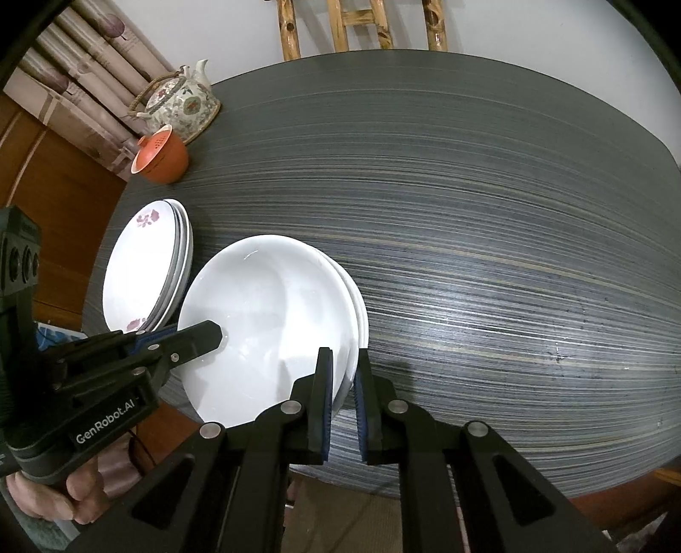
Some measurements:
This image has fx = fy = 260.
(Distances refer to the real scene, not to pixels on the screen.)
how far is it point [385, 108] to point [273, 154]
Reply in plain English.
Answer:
Point [385, 108] and point [273, 154] are 148 millimeters apart.
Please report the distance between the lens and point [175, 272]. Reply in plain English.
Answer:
Point [175, 272] is at a depth of 217 millimeters.
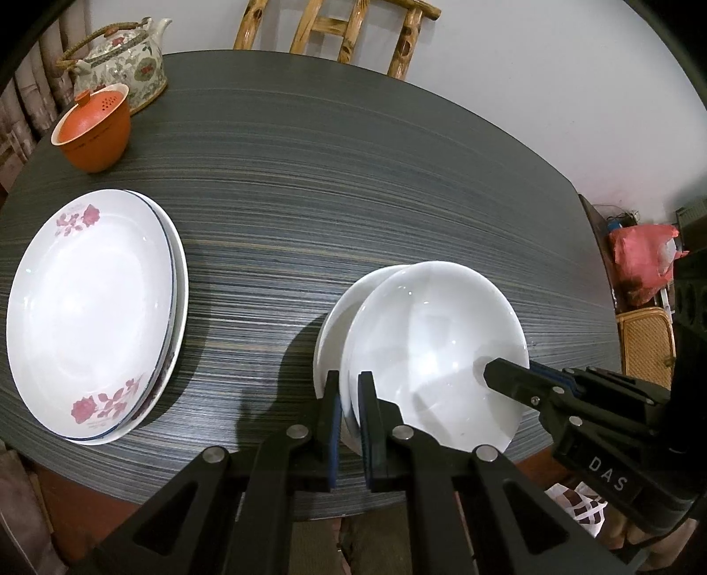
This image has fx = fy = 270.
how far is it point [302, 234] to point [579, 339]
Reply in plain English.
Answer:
Point [302, 234] and point [579, 339] are 441 millimeters apart.
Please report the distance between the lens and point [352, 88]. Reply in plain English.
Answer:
Point [352, 88] is at a depth of 302 millimeters.
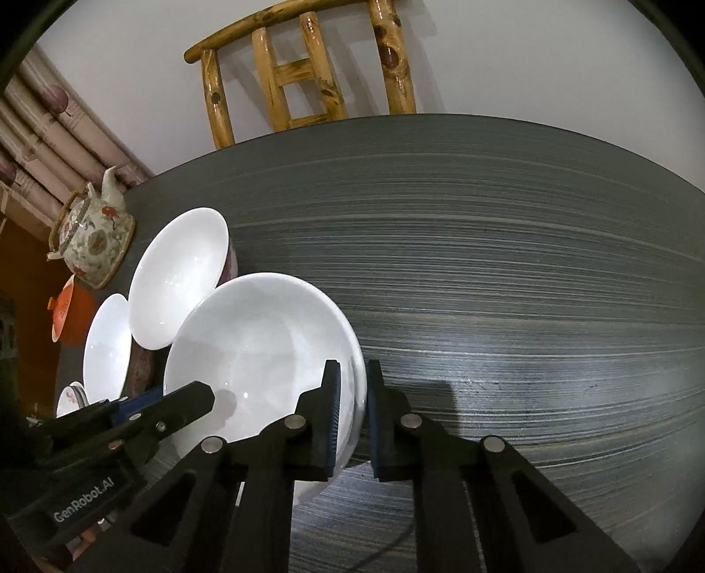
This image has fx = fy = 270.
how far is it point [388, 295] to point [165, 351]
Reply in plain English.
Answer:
Point [388, 295] and point [165, 351] are 204 millimeters apart.
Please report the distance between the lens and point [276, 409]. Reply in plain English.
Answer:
Point [276, 409] is at a depth of 152 millimeters.
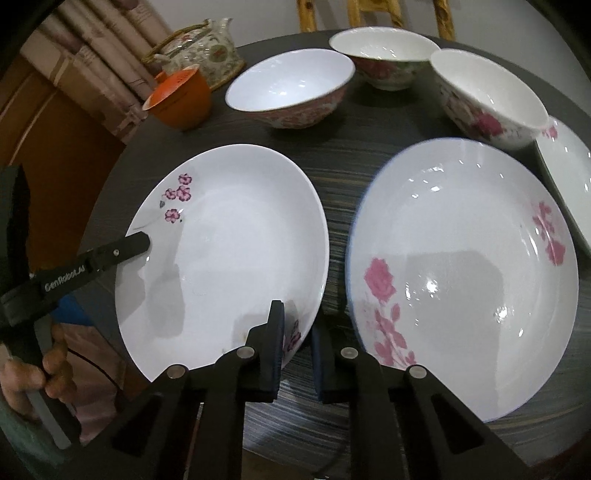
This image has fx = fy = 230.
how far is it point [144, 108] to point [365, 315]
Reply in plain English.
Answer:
Point [144, 108] and point [365, 315] are 318 millimeters apart.
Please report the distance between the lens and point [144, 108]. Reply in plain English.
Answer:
Point [144, 108] is at a depth of 197 millimeters.
